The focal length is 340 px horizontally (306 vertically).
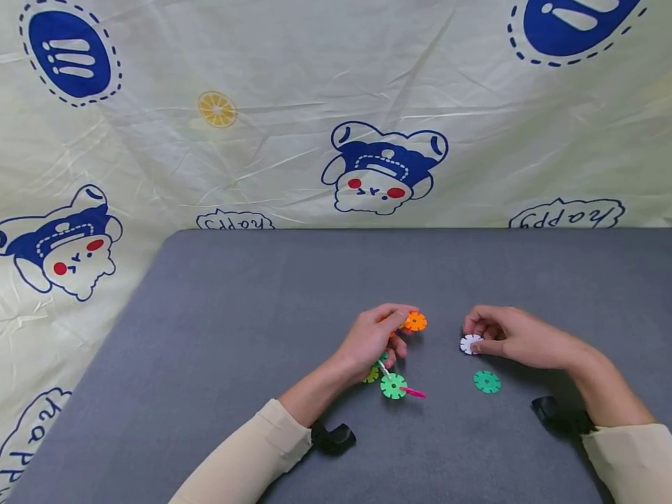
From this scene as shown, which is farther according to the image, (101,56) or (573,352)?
(101,56)

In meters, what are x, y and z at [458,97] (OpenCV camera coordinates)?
(0.162, -0.229, 0.469)

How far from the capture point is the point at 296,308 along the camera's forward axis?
0.591 metres

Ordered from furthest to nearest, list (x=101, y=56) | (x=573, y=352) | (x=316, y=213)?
(x=316, y=213) > (x=101, y=56) > (x=573, y=352)

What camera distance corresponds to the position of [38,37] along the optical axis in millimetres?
412

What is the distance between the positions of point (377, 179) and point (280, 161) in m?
0.172

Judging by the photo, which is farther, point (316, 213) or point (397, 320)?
point (316, 213)

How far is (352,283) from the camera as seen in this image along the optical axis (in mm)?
619

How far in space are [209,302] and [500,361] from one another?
18.81 inches

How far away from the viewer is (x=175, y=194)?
2.201 feet

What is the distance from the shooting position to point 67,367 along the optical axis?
495 mm

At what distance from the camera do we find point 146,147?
22.60 inches

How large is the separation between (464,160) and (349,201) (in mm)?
206

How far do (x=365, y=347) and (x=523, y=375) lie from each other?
0.232m

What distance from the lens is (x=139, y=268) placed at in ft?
2.212

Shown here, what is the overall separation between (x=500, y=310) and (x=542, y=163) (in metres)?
0.275

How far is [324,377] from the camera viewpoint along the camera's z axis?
15.85 inches

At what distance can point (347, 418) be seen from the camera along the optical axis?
1.491 feet

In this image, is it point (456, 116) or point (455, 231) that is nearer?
point (456, 116)

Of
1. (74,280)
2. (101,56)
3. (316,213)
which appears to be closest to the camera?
(101,56)

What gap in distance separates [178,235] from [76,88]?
360 mm

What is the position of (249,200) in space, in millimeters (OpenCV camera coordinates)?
(-175, -116, 676)

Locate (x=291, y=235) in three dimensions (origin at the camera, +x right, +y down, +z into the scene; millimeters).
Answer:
(-97, -40, 734)
